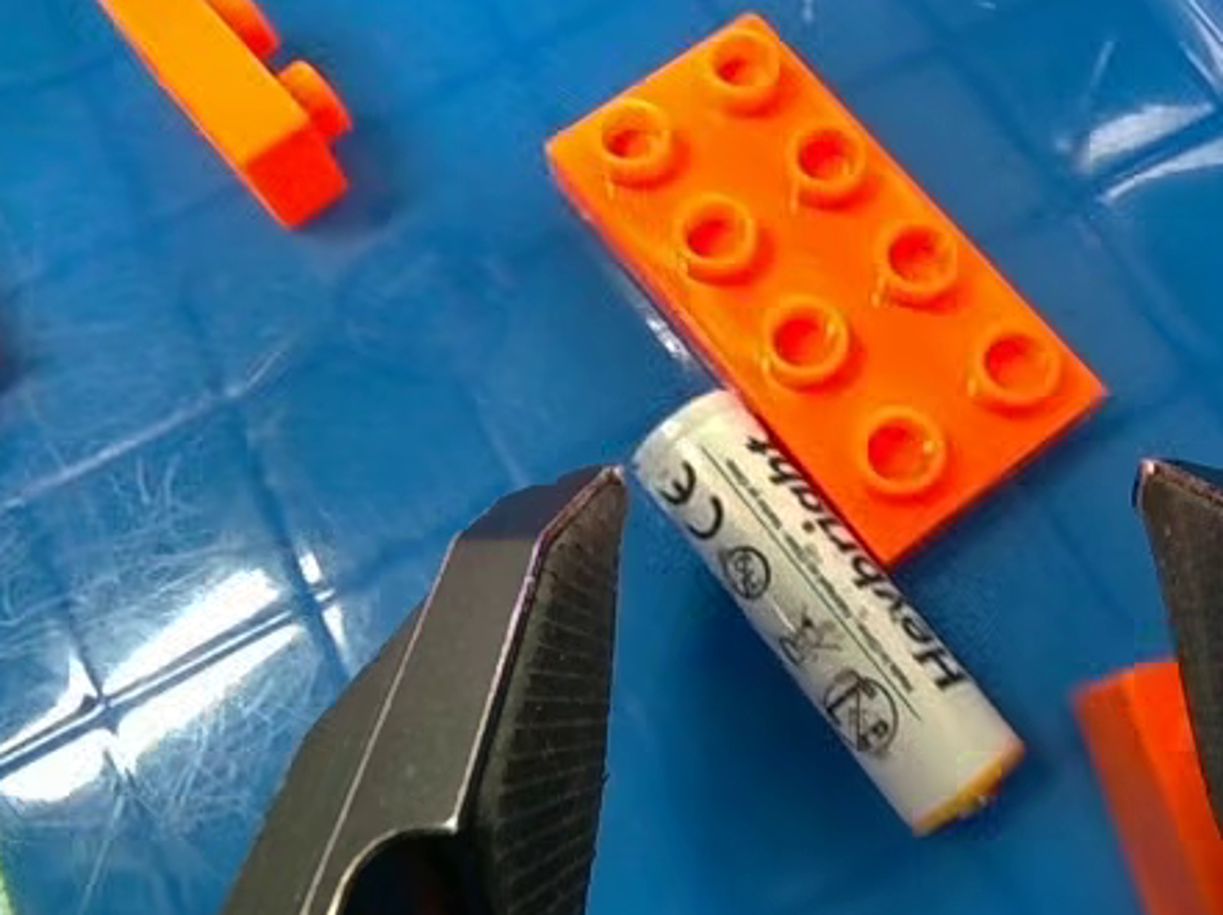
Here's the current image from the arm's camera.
Prompt: The single battery at x=825, y=616 — how wide is it in reality?
Response: 1.3 centimeters

Prompt: Range to the single battery at x=825, y=616?
Response: 10.6 centimeters

Prompt: how long the single battery at x=825, y=616 is?
Response: 4.9 centimeters

Prompt: How much distance separates the camera from the large eight-stud brick at x=825, y=281?
Response: 11.7 centimeters

